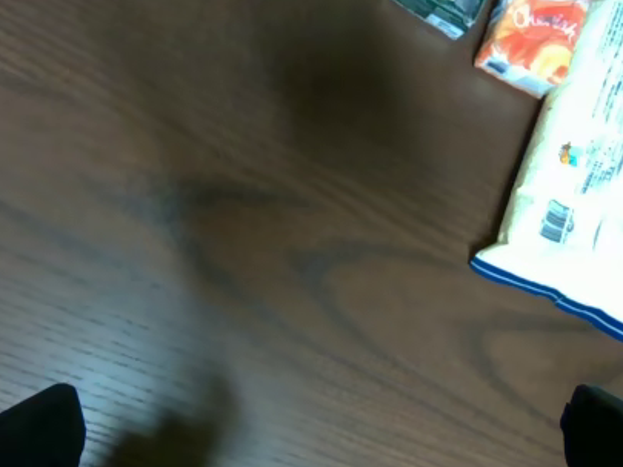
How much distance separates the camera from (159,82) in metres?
0.28

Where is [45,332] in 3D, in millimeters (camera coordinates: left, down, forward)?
(139, 52, 262)

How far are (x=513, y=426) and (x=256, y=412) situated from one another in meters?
0.17

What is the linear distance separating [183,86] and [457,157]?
173 mm

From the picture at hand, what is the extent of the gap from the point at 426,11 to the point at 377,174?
10.6cm

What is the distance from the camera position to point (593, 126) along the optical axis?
0.30 metres

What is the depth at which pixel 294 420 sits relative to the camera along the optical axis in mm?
286

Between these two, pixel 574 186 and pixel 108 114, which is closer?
pixel 108 114

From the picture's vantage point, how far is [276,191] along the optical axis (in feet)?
0.96

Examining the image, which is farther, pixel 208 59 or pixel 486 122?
pixel 486 122

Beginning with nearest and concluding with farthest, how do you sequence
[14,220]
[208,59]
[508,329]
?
[14,220] < [208,59] < [508,329]

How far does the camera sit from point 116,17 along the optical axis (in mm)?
281

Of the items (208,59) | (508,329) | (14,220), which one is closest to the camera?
(14,220)

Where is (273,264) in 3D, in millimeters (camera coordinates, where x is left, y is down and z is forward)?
(22, 18, 289)

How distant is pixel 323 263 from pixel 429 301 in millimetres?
72

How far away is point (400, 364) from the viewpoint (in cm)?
30.1

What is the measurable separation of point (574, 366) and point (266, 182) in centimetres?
23.5

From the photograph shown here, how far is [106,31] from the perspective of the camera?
10.99 inches

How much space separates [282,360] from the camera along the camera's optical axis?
0.29m

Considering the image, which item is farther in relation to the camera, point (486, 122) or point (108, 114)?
point (486, 122)

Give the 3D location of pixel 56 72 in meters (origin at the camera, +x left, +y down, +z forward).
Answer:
(0.138, -0.087, 0.272)

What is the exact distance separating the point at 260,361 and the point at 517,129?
0.730 ft

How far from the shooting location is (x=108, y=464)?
0.866 feet
